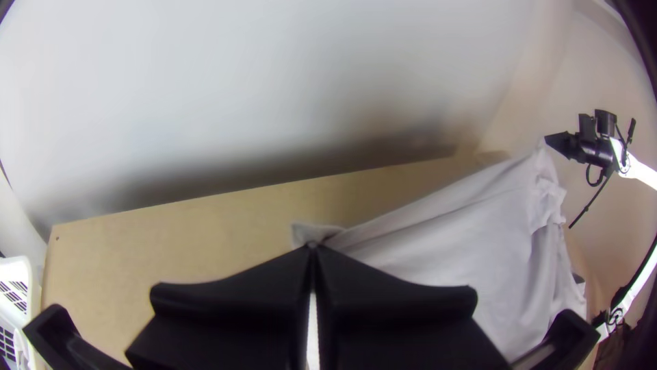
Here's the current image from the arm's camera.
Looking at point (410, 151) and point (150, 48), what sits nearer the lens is point (150, 48).
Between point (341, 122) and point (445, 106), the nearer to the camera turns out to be point (341, 122).
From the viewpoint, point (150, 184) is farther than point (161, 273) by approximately 10 inches.
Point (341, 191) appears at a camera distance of 14 inches.
